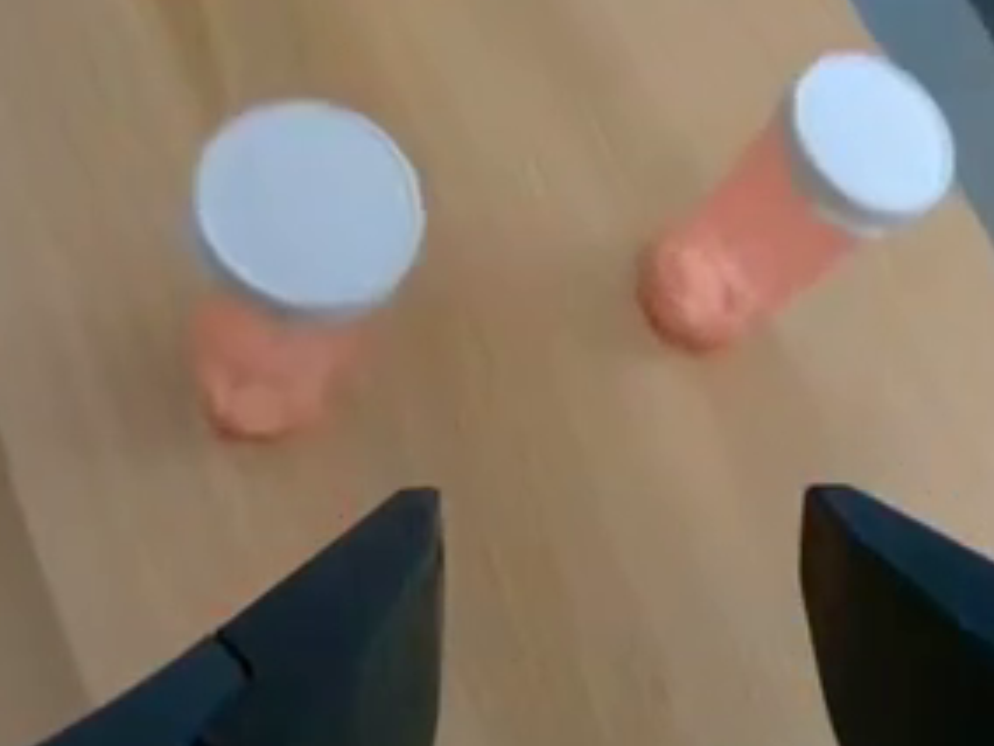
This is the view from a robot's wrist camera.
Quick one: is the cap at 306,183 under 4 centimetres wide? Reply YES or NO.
YES

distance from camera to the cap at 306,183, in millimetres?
131 millimetres

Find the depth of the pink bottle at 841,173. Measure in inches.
6.2 inches

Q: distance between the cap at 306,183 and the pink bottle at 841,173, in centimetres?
7.5 centimetres

